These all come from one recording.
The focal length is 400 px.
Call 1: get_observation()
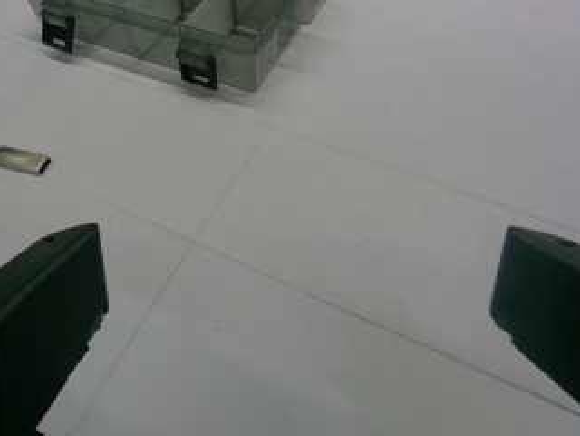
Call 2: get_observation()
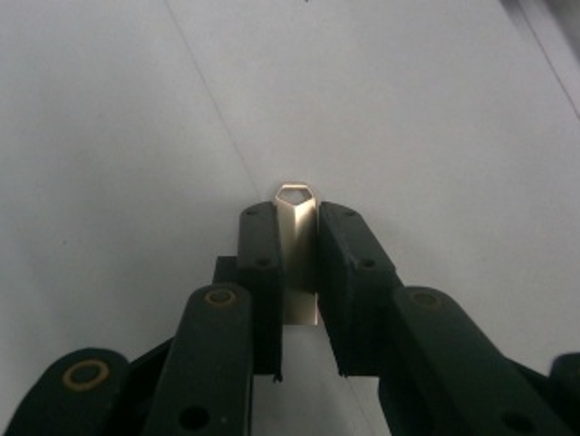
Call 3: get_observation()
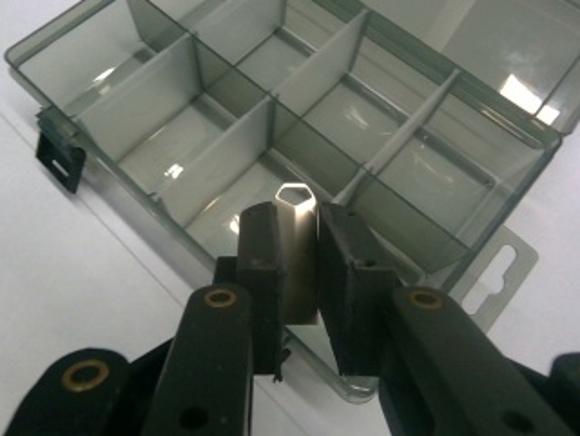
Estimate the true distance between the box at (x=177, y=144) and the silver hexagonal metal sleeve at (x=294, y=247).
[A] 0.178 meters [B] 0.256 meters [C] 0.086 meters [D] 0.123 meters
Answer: D
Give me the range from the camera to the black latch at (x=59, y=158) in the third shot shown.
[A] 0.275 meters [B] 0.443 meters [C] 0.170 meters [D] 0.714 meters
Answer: C
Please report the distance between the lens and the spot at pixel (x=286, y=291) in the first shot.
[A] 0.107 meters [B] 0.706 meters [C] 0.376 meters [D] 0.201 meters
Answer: D
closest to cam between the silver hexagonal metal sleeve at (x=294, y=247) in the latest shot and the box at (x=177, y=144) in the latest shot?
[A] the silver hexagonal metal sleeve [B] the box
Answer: A
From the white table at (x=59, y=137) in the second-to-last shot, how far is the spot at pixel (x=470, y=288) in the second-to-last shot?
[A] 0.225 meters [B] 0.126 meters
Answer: B
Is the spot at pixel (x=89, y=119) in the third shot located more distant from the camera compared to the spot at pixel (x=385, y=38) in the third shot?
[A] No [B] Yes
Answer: A
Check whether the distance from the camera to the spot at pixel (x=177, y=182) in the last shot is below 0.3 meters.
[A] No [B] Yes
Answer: B
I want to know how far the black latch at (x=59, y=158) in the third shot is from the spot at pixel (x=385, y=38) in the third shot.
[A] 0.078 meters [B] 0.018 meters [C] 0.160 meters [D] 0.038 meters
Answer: C
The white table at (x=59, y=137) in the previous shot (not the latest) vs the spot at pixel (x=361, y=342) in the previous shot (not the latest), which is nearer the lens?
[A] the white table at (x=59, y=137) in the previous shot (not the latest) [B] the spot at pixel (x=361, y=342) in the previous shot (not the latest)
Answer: B
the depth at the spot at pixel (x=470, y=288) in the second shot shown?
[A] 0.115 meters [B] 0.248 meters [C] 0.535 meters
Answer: A
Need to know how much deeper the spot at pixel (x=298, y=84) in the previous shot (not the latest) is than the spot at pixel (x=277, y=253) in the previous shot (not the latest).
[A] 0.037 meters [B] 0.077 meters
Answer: A
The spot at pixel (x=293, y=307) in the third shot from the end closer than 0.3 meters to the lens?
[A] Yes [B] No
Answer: A
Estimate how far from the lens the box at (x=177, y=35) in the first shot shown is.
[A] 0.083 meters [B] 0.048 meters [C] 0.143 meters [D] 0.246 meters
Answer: D
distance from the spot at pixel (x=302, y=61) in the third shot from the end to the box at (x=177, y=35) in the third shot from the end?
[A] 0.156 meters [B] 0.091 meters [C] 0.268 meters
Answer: B
